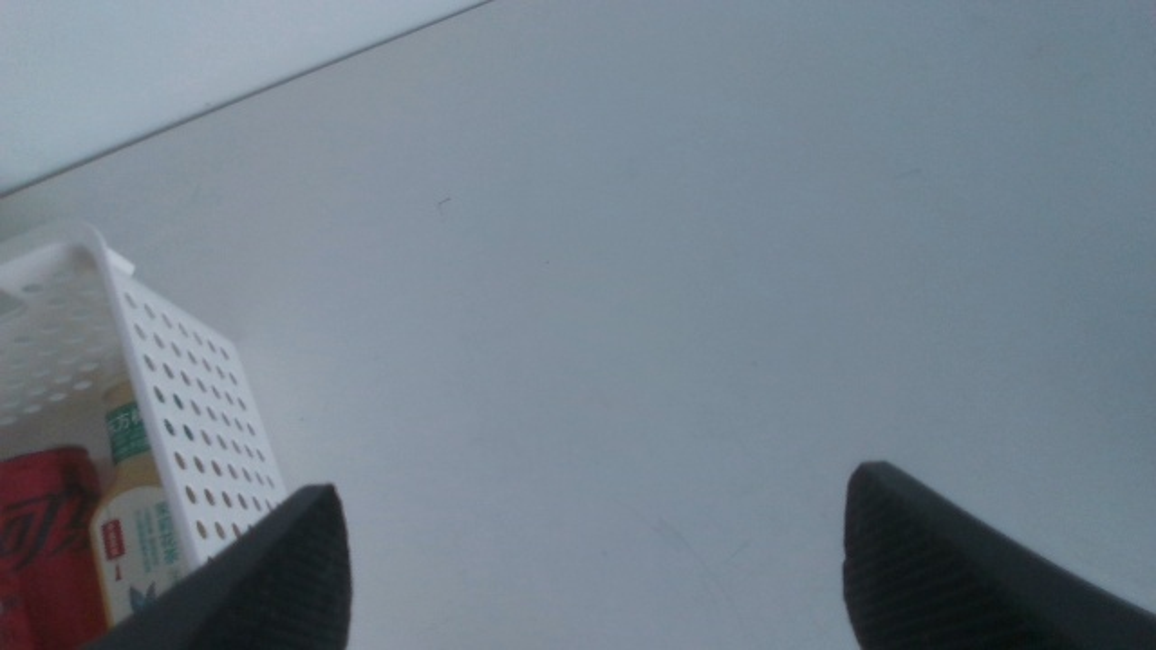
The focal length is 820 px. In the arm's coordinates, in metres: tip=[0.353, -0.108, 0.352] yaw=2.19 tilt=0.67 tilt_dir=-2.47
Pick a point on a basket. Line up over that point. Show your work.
Basket: at (199, 407)
Going straight down, the gripper lands at: (622, 569)
Gap right in the image ≈ -0.180 m
Gap up in the image ≈ 0.070 m
Image right, in the arm's axes = (cos(yaw), sin(yaw)) = (cos(2.19), sin(2.19)) = (-0.580, 0.814)
Image up, in the arm's axes = (-sin(yaw), cos(yaw)) = (-0.814, -0.580)
Move = gap right * image right + gap up * image up = -0.180 * (-0.580, 0.814) + 0.070 * (-0.814, -0.580) = (0.047, -0.187) m
New position = tip + move = (0.353, -0.108) + (0.047, -0.187) = (0.400, -0.295) m
Distance to move = sqrt(0.047^2 + (-0.187)^2) = 0.193 m
Lined up before moving (within 0.02 m)? 0.193 >= 0.02, so no
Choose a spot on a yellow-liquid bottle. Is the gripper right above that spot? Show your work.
Yellow-liquid bottle: at (134, 524)
Going straight down, the gripper lands at: (622, 569)
Gap right in the image ≈ -0.223 m
Gap up in the image ≈ 0.025 m
Image right, in the arm's axes = (cos(yaw), sin(yaw)) = (cos(2.19), sin(2.19)) = (-0.580, 0.814)
Image up, in the arm's axes = (-sin(yaw), cos(yaw)) = (-0.814, -0.580)
Move = gap right * image right + gap up * image up = -0.223 * (-0.580, 0.814) + 0.025 * (-0.814, -0.580) = (0.109, -0.196) m
New position = tip + move = (0.353, -0.108) + (0.109, -0.196) = (0.462, -0.304) m
Distance to move = sqrt(0.109^2 + (-0.196)^2) = 0.224 m
Lined up (within 0.02 m)? 0.224 >= 0.02, so no
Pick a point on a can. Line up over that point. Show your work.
Can: at (44, 553)
Going straight down, the gripper lands at: (622, 569)
Gap right in the image ≈ -0.258 m
Gap up in the image ≈ 0.012 m
Image right, in the arm's axes = (cos(yaw), sin(yaw)) = (cos(2.19), sin(2.19)) = (-0.580, 0.814)
Image up, in the arm's axes = (-sin(yaw), cos(yaw)) = (-0.814, -0.580)
Move = gap right * image right + gap up * image up = -0.258 * (-0.580, 0.814) + 0.012 * (-0.814, -0.580) = (0.140, -0.217) m
New position = tip + move = (0.353, -0.108) + (0.140, -0.217) = (0.493, -0.325) m
Distance to move = sqrt(0.140^2 + (-0.217)^2) = 0.258 m
Lined up before moving (within 0.02 m)? 0.258 >= 0.02, so no
